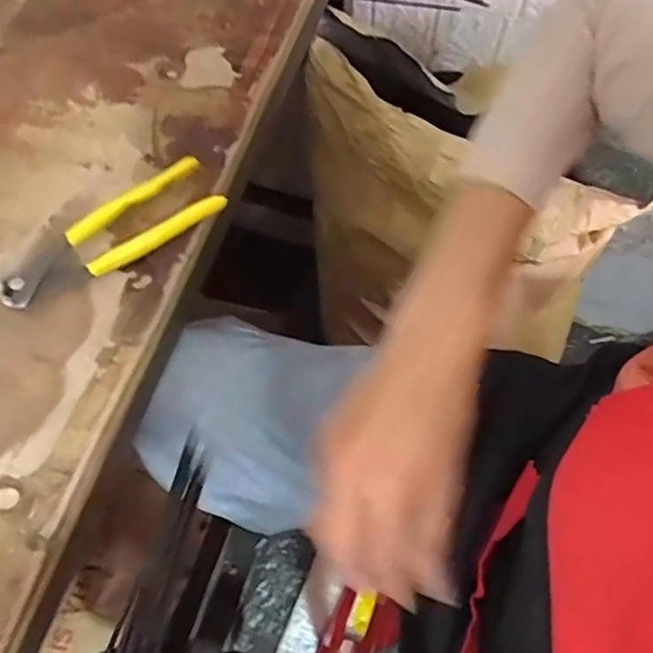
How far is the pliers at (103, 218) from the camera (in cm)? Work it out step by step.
Edges: (0, 282), (200, 165)
Physical size parallel to the image plane ≈ 17.0 cm
Size in pixels = √((200 - 0)² + (282 - 165)²) = 232 px
Focal length ≈ 620 px
Distance from the camera = focal length × physical size / size in pixels = 620 × 17.0 / 232 = 45.4 cm
